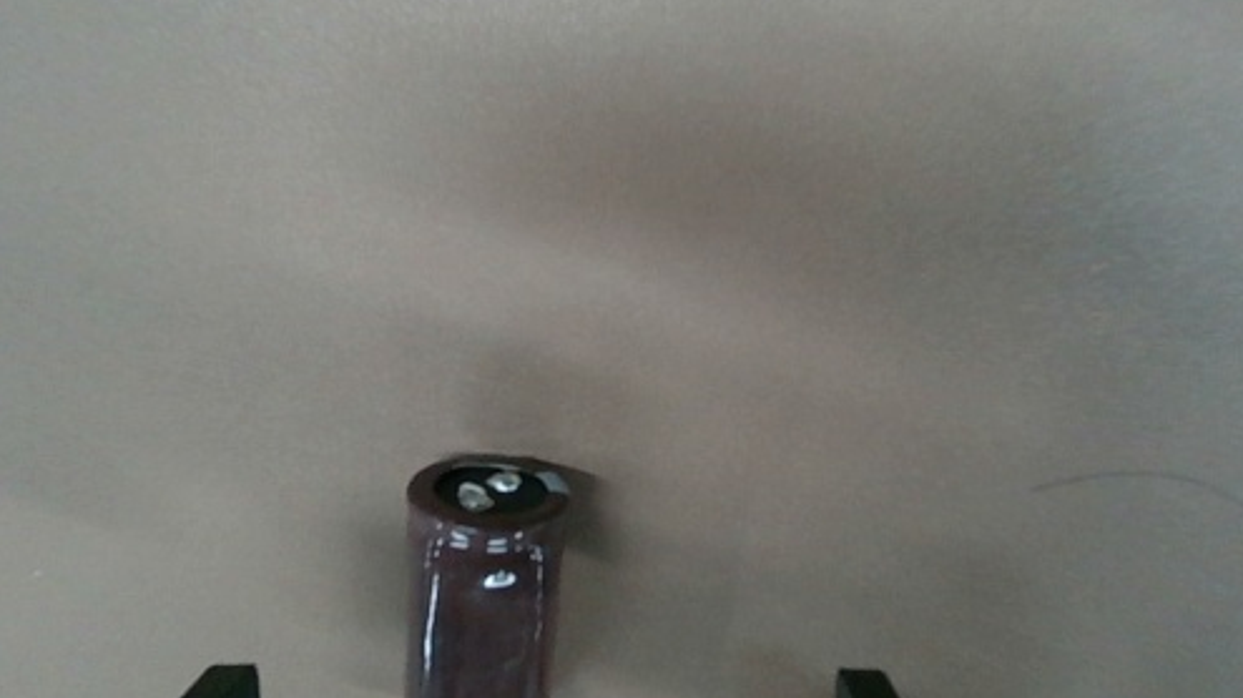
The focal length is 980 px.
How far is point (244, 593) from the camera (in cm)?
20.9
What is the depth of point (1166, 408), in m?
0.18
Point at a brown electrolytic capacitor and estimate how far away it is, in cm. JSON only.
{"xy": [485, 513], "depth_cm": 17.4}
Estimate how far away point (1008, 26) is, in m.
0.16
